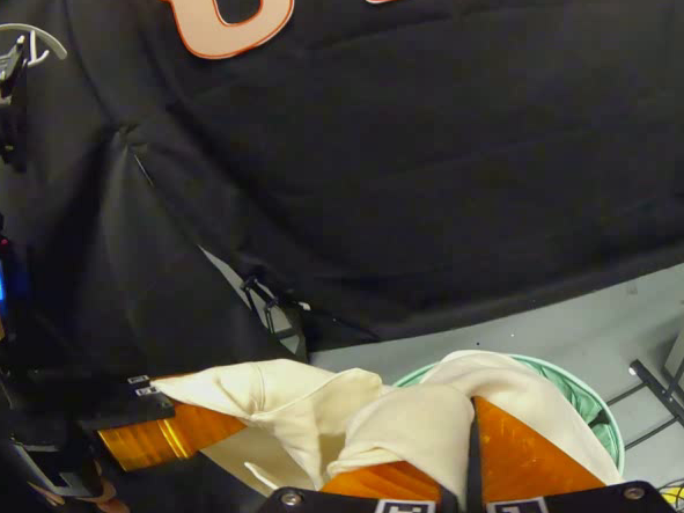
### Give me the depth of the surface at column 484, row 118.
about 27.2 in

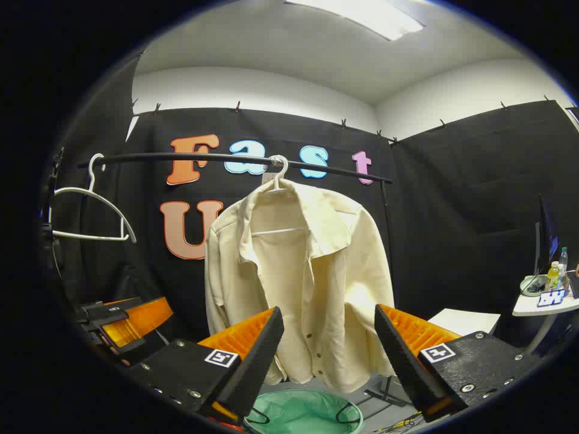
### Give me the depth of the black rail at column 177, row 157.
about 15.0 in

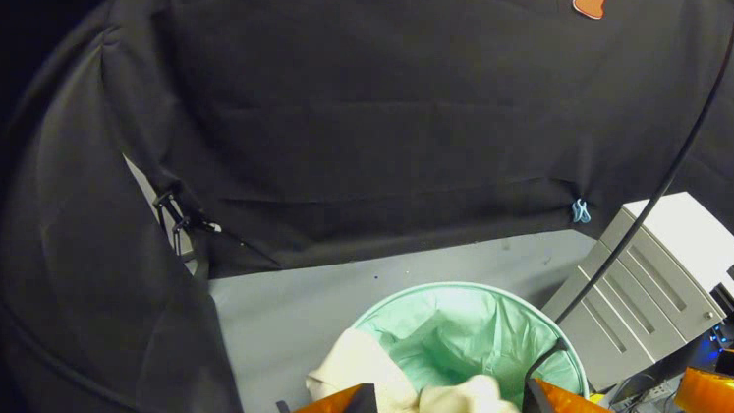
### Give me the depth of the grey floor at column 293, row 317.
about 34.7 in

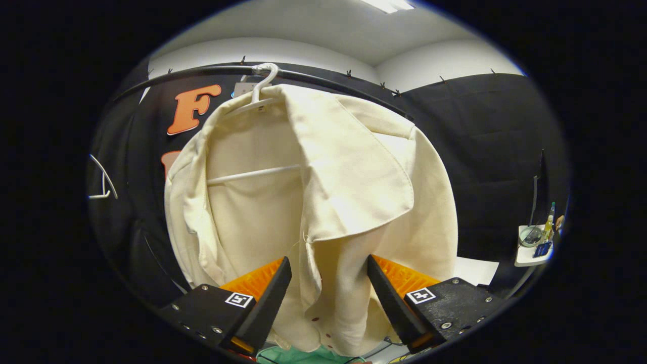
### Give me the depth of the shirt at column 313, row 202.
about 4.7 in

